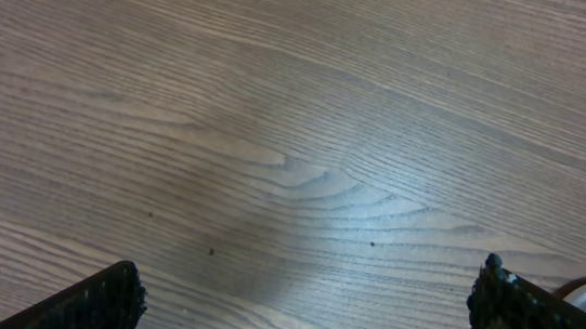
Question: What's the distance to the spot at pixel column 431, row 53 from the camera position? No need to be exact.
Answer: 13 inches

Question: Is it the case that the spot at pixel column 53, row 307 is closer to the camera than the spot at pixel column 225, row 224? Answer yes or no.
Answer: yes

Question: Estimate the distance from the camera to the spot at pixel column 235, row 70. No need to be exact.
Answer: 12 inches

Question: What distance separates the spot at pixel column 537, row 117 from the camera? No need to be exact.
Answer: 13 inches

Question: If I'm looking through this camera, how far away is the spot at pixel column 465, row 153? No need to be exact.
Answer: 12 inches

